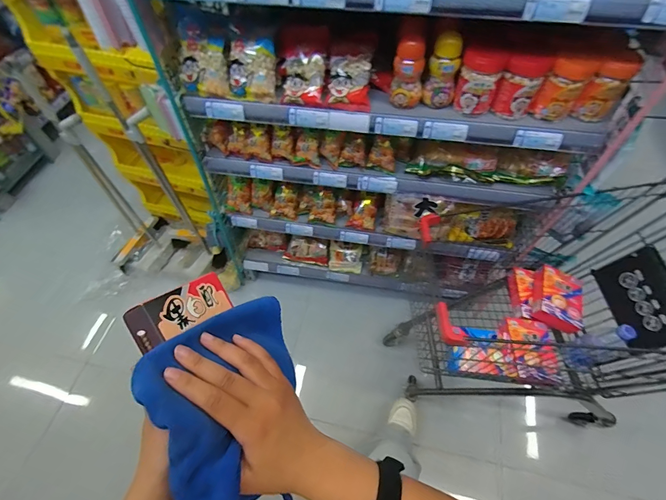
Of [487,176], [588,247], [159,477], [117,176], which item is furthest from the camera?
[117,176]

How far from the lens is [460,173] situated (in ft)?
3.01

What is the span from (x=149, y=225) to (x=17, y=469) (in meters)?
1.08

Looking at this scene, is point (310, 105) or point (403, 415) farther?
point (403, 415)

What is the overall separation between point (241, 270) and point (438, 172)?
1.03 metres

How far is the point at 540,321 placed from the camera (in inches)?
38.75

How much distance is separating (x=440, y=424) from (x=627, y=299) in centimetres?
73.7

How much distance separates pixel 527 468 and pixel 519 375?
0.73 metres

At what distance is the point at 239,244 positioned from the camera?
1.62 metres

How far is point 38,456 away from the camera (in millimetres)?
1408

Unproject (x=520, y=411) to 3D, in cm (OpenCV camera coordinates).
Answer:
(73.2, 63.3, 136.8)

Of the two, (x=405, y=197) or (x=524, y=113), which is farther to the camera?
(x=405, y=197)

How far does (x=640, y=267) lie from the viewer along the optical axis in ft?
2.99

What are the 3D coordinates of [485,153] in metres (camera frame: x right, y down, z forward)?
(0.396, -0.252, 0.911)

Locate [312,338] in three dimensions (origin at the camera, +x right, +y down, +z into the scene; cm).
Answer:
(-8.9, 37.9, 149.8)

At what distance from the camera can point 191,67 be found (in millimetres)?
820

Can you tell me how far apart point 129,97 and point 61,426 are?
4.498 ft

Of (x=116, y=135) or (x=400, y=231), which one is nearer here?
(x=400, y=231)

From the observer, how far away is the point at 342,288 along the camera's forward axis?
148.2 centimetres

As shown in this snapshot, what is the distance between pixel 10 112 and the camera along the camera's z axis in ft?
6.93

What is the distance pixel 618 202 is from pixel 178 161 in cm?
164.2

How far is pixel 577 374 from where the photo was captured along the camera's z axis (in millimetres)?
954

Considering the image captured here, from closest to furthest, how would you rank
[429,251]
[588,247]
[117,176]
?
1. [588,247]
2. [429,251]
3. [117,176]
